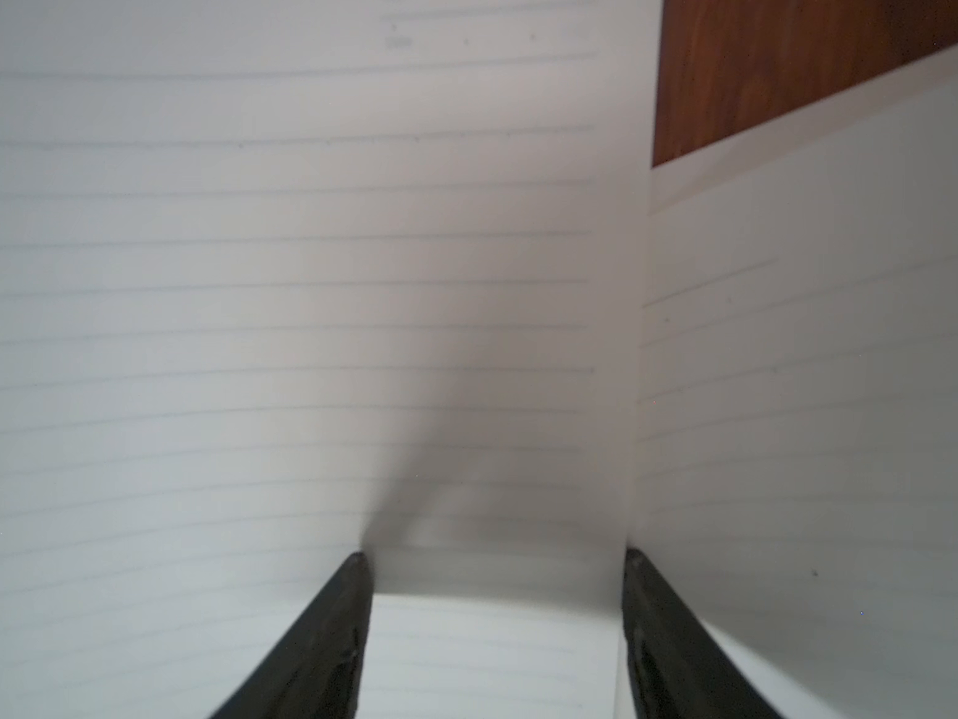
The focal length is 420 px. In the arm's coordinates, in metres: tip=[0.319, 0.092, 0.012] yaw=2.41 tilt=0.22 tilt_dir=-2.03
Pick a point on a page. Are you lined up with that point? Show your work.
Page: pixel (873, 480)
Spot straight below the gripper: (506, 571)
Gap right in the picture ~ 0.076 m
Gap up in the picture ~ 0.026 m
Picture right, in the arm's axes = (cos(yaw), sin(yaw)) = (cos(2.41), sin(2.41)) = (-0.744, 0.668)
Picture up, in the arm's axes = (-sin(yaw), cos(yaw)) = (-0.668, -0.744)
Move = gap right * picture right + gap up * picture up = 0.076 * (-0.744, 0.668) + 0.026 * (-0.668, -0.744) = (-0.074, 0.031) m
Target = tip + move = (0.319, 0.092) + (-0.074, 0.031) = (0.245, 0.123) m
Length of the move = sqrt((-0.074)**2 + 0.031**2) = 0.080 m
Lined up (within 0.02 m)? 0.080 >= 0.02, so no
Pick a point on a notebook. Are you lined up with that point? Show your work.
Notebook: pixel (322, 310)
Spot straight below the gripper: (506, 571)
Gap right in the picture ~ -0.036 m
Gap up in the picture ~ 0.059 m
Picture right, in the arm's axes = (cos(yaw), sin(yaw)) = (cos(2.41), sin(2.41)) = (-0.744, 0.668)
Picture up, in the arm's axes = (-sin(yaw), cos(yaw)) = (-0.668, -0.744)
Move = gap right * picture right + gap up * picture up = -0.036 * (-0.744, 0.668) + 0.059 * (-0.668, -0.744) = (-0.013, -0.068) m
Target = tip + move = (0.319, 0.092) + (-0.013, -0.068) = (0.306, 0.024) m
Length of the move = sqrt((-0.013)**2 + (-0.068)**2) = 0.069 m
Lined up (within 0.02 m)? 0.069 >= 0.02, so no
